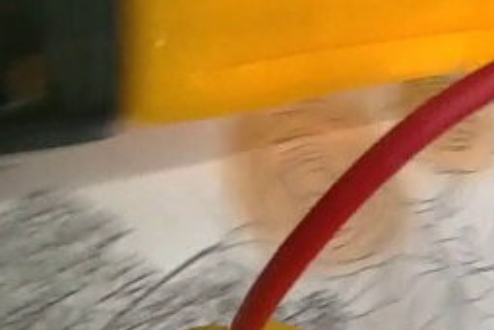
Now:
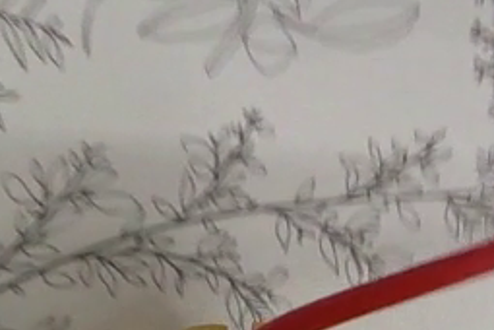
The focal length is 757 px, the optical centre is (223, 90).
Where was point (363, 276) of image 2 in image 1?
out of view
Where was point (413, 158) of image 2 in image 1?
out of view
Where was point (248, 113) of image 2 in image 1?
out of view
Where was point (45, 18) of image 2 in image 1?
out of view
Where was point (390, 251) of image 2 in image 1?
out of view
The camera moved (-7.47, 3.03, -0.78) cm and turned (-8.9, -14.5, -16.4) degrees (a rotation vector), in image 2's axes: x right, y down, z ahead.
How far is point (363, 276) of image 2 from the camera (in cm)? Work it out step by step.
In image 1: out of view, so can't triangulate
Estimated depth ≈ 11.9 cm
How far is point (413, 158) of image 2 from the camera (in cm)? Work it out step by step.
In image 1: out of view, so can't triangulate
Estimated depth ≈ 12.7 cm
